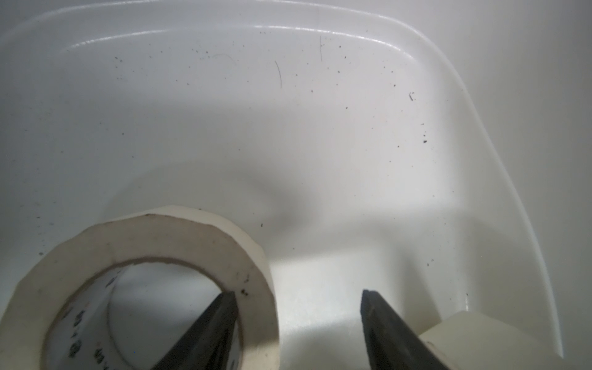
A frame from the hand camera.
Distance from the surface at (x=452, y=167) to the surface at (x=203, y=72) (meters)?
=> 0.189
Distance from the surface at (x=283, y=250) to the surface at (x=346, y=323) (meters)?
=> 0.067
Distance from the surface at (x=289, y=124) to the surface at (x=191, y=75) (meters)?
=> 0.066
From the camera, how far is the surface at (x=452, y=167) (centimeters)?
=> 16.1
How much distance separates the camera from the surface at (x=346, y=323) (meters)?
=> 0.145
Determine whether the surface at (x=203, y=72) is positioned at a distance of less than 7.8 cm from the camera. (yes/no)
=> No.
